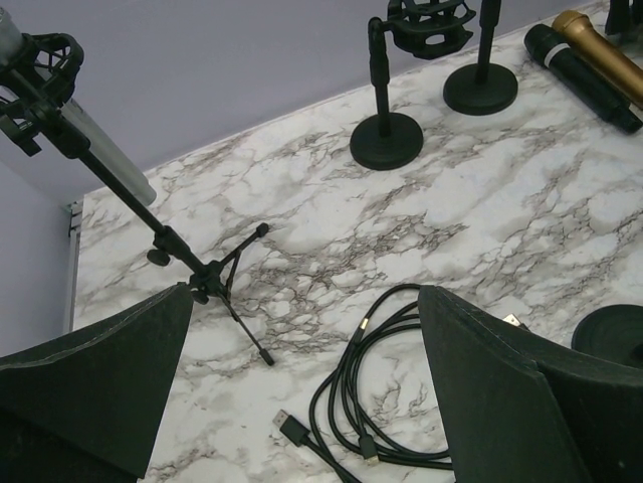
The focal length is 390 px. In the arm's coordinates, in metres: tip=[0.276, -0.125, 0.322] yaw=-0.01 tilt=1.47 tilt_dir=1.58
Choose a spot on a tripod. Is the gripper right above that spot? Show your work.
Tripod: pixel (34, 115)
Spot straight below the gripper: (375, 430)
Error right in the picture ≈ -0.186 m
Error up in the picture ≈ 0.148 m
Picture right, in the arm's axes = (cos(yaw), sin(yaw)) = (cos(-0.01), sin(-0.01)) = (1.000, -0.010)
Picture up, in the arm's axes = (-sin(yaw), cos(yaw)) = (0.010, 1.000)
Move = error right · picture right + error up · picture up = -0.186 · (1.000, -0.010) + 0.148 · (0.010, 1.000) = (-0.185, 0.150) m
Target = tip + move = (0.276, -0.125) + (-0.185, 0.150) = (0.091, 0.025) m
Length of the move = √((-0.185)² + 0.150²) = 0.238 m
Lined up (within 0.02 m)? 0.238 ≥ 0.02, so no
